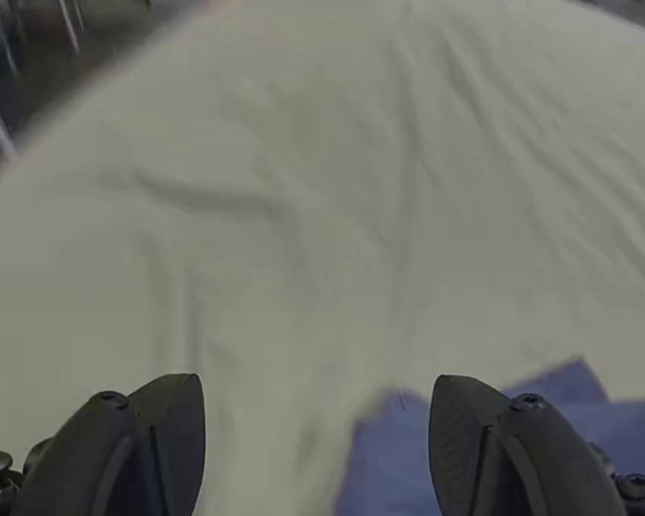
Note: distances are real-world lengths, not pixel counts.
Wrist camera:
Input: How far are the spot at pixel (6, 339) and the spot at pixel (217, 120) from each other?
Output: approx. 11.6 inches
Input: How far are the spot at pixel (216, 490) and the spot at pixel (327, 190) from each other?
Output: approx. 10.0 inches
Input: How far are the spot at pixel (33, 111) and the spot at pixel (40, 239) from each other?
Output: approx. 51.5 inches
